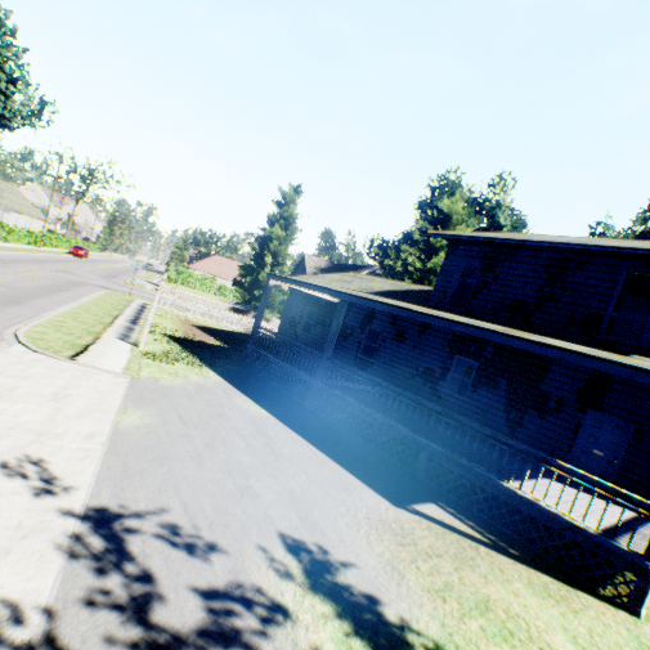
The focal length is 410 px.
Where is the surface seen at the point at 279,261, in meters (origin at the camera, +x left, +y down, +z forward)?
(5.26, -7.13, 47.68)

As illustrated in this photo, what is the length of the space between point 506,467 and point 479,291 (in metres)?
7.40

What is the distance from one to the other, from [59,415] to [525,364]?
1413cm

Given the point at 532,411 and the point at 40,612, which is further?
the point at 532,411

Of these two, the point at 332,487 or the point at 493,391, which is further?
the point at 493,391

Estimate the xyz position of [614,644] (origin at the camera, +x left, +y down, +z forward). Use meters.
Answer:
(-4.55, 5.03, 6.42)

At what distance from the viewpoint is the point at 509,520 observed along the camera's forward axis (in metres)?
9.48

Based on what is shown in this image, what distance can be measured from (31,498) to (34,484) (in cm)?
36

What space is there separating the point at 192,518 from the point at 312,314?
18.5 metres

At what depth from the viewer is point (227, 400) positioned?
12542 millimetres

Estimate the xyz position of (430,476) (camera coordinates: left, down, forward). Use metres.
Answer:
(-3.00, 4.36, 11.67)

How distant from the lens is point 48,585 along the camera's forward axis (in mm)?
4023

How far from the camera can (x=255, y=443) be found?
9.82 m

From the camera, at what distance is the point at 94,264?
2130 inches

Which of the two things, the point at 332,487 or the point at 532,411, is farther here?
the point at 532,411

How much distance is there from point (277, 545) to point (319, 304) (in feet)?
58.9

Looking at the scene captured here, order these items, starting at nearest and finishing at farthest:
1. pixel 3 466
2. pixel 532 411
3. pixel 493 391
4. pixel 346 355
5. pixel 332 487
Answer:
1. pixel 3 466
2. pixel 332 487
3. pixel 532 411
4. pixel 493 391
5. pixel 346 355

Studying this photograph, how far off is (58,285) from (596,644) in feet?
95.8

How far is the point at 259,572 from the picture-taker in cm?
531

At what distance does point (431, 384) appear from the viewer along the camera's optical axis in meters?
17.3

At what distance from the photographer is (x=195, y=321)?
2925 cm

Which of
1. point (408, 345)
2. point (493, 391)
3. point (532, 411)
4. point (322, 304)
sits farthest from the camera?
point (322, 304)

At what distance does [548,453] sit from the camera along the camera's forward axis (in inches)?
537
